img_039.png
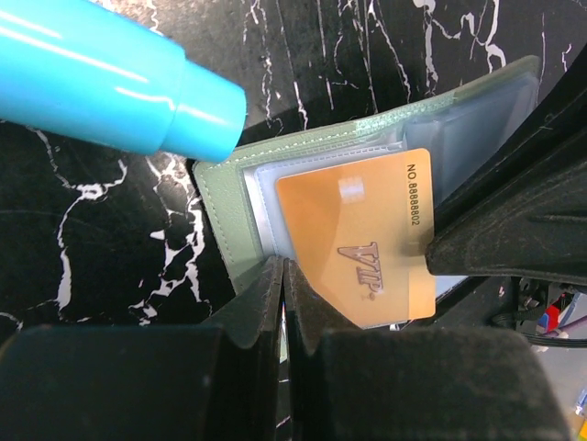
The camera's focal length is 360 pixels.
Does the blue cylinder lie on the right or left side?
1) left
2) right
1
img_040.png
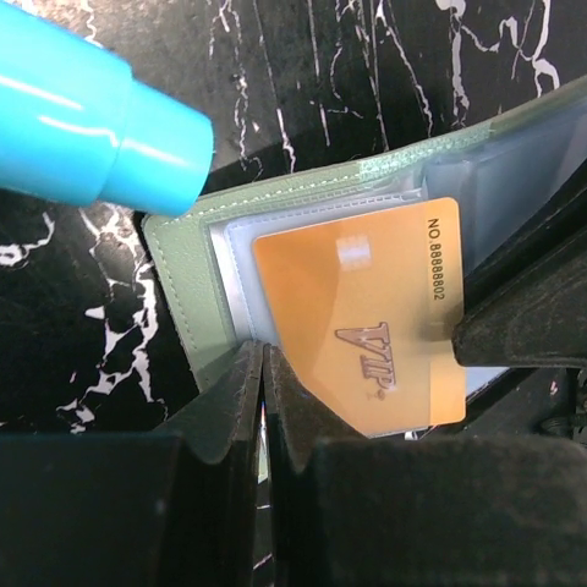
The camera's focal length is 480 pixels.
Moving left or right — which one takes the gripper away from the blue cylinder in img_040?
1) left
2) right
2
